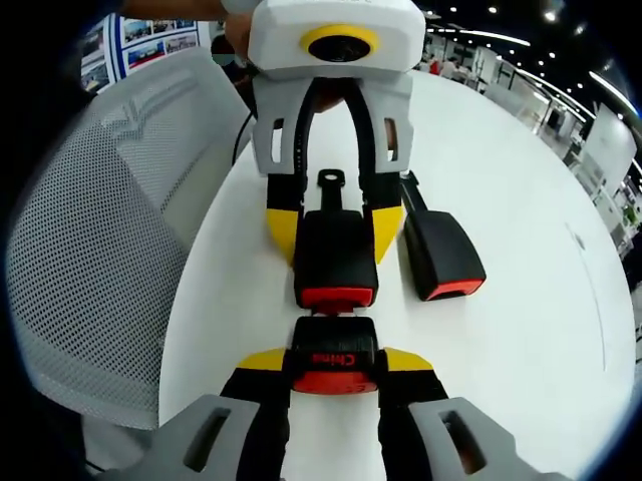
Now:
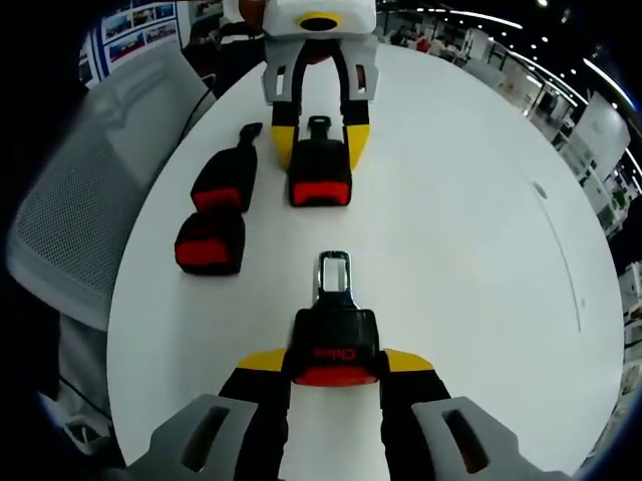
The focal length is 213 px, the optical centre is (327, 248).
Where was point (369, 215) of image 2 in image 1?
[480, 304]
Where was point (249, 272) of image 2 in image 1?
hidden
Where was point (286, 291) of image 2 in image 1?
hidden
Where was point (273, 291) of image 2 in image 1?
hidden
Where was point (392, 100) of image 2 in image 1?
[456, 147]
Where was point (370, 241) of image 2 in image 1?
[483, 332]
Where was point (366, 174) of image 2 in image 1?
hidden
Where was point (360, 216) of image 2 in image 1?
[473, 307]
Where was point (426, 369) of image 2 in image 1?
on the gripper
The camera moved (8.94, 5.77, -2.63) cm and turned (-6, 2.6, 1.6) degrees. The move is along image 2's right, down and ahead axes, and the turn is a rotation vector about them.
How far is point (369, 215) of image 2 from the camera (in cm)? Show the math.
Match in image 1: (480, 304)
Lens distortion: too large to triangulate
Estimated depth ≈ 18.1 cm
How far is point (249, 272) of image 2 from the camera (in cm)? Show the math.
Match in image 1: hidden, so can't triangulate
Estimated depth ≈ 15.3 cm
